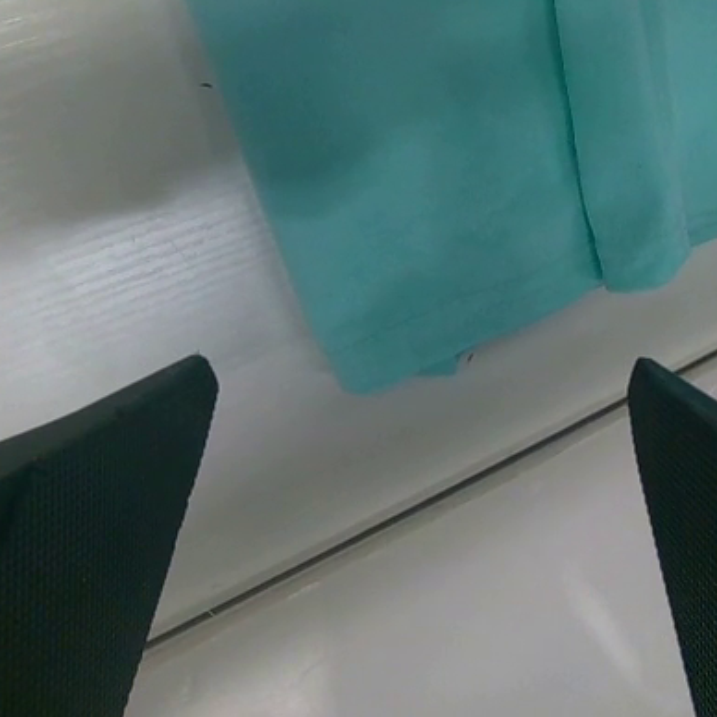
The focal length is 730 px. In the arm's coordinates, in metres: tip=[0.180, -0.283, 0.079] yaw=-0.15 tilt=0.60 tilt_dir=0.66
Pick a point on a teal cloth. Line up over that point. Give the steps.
Teal cloth: at (525, 65)
Going straight down, the gripper lands at: (328, 255)
Error right in the picture ~ 0.056 m
Error up in the picture ~ 0.048 m
Picture right, in the arm's axes = (cos(yaw), sin(yaw)) = (cos(-0.15), sin(-0.15)) = (0.989, -0.149)
Picture up, in the arm's axes = (-sin(yaw), cos(yaw)) = (0.149, 0.989)
Move = error right * picture right + error up * picture up = 0.056 * (0.989, -0.149) + 0.048 * (0.149, 0.989) = (0.063, 0.039) m
Goal = tip + move = (0.180, -0.283) + (0.063, 0.039) = (0.243, -0.244) m
Distance to move = sqrt(0.063**2 + 0.039**2) = 0.074 m
Already lined up (within 0.02 m)? 0.074 >= 0.02, so no
